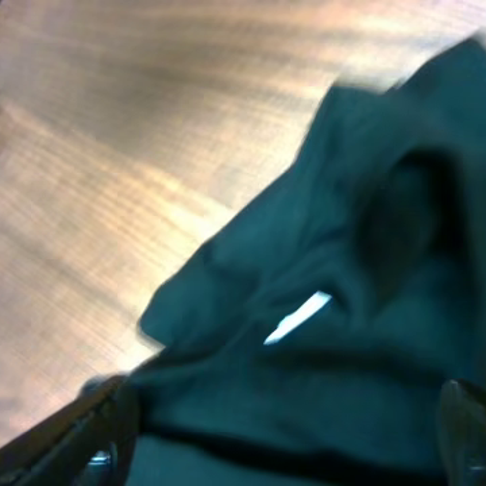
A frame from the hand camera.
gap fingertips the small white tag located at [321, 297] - 0.116m
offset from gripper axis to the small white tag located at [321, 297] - 0.016m to the right / 0.040m down
